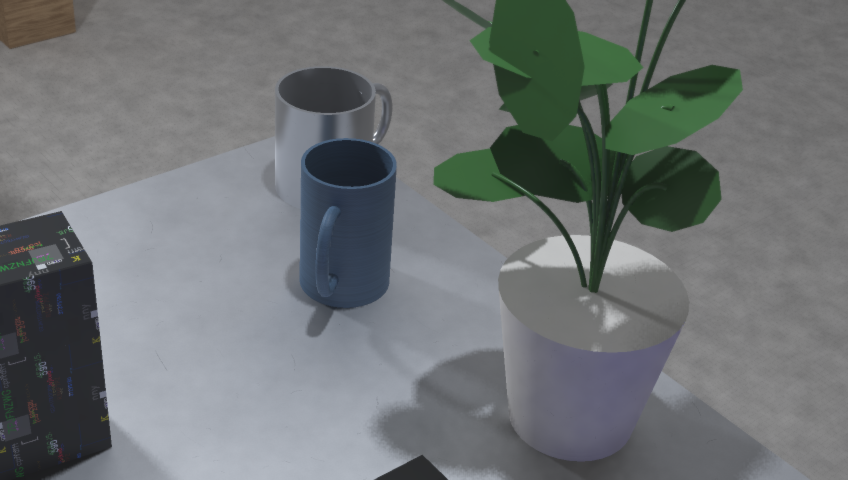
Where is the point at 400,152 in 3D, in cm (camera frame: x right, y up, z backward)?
(-5.4, 20.1, -289.2)

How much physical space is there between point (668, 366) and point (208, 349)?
150.9 cm

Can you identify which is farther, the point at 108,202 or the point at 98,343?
the point at 108,202

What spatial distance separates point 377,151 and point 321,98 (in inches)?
6.69

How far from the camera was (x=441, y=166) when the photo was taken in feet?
2.840

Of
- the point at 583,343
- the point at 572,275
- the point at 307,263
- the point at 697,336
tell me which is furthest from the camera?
the point at 697,336

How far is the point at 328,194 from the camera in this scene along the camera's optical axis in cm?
95.8

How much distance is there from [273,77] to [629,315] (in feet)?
7.880

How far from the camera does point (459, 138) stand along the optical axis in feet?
9.714

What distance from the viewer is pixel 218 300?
1.015 m

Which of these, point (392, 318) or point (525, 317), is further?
point (392, 318)

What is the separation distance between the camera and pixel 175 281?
1032mm

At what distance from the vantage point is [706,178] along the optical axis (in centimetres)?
75.8

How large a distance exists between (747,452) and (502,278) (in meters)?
0.226

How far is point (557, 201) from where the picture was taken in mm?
2767

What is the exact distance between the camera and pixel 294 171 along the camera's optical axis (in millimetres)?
1111

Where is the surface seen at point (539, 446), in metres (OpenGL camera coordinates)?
(0.082, -0.147, -0.896)

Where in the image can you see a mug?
(346, 221)
